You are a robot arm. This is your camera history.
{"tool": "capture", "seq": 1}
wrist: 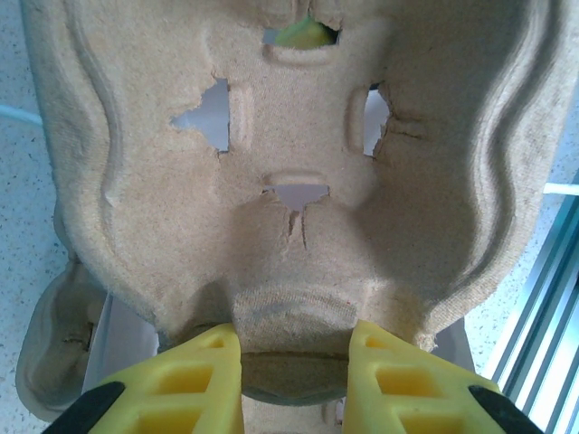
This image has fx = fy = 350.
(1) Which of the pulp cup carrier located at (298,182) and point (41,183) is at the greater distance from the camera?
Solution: Point (41,183).
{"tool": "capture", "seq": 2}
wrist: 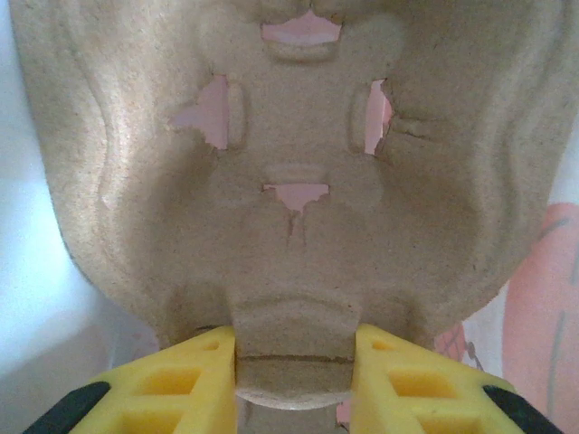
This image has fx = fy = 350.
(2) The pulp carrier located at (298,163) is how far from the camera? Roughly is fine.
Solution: Around 10 cm.
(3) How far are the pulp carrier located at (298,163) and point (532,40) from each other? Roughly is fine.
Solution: Around 6 cm.
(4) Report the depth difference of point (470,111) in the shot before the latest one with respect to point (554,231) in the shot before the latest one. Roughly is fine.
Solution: Around -36 cm.
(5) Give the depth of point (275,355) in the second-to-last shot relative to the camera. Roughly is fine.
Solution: Around 8 cm.
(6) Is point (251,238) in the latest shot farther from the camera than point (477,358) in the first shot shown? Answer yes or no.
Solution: No.
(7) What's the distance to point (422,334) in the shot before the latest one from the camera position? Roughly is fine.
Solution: Around 9 cm.
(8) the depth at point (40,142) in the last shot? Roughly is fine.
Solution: Around 7 cm.
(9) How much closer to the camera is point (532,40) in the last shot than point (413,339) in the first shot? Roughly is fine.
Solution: 2 cm.
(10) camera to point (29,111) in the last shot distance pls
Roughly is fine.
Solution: Around 7 cm.
